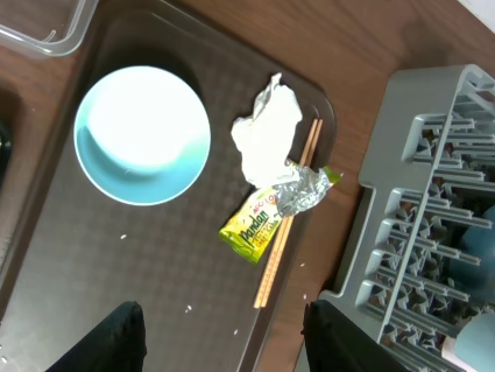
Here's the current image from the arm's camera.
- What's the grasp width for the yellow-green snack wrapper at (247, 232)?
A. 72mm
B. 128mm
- A
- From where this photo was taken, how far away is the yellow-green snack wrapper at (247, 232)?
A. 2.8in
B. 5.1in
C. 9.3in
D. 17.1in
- D
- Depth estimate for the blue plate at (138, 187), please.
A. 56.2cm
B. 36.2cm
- B
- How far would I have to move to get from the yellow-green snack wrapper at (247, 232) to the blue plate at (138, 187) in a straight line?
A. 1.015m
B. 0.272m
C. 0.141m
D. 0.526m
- C
